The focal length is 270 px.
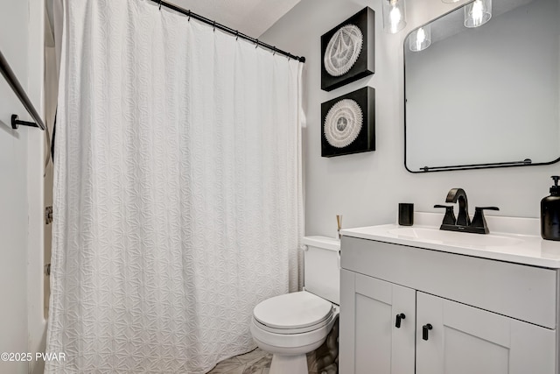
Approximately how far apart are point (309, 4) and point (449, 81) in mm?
1359

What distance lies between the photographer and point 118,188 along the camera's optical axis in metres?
1.37

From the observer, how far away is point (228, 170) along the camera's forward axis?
1.73 metres

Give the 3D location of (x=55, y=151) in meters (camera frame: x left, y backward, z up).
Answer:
(1.02, -1.23, 0.16)

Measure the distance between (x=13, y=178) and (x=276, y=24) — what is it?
232 centimetres

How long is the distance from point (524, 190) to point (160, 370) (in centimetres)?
195

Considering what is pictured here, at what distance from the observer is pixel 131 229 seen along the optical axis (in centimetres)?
140

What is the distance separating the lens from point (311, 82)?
213 centimetres

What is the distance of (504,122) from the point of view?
1.15m

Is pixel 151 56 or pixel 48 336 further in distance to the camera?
pixel 151 56

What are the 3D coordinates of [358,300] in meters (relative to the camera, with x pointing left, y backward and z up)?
(-0.33, -1.12, -0.47)

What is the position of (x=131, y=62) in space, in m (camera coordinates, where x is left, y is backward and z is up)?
(0.78, -1.42, 0.66)

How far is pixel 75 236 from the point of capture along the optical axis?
126 cm

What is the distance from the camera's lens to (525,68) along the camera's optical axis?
1.10m

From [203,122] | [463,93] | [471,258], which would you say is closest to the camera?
[471,258]

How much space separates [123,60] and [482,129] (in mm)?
1784

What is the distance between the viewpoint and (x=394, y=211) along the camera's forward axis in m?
1.54

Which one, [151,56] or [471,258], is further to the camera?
[151,56]

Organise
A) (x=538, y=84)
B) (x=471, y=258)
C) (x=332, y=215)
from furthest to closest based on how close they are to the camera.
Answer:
(x=332, y=215) > (x=538, y=84) > (x=471, y=258)

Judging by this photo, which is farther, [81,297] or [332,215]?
[332,215]

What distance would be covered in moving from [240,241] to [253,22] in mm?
1987

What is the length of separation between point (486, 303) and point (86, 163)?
1.67 metres

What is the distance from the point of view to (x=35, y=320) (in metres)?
1.19
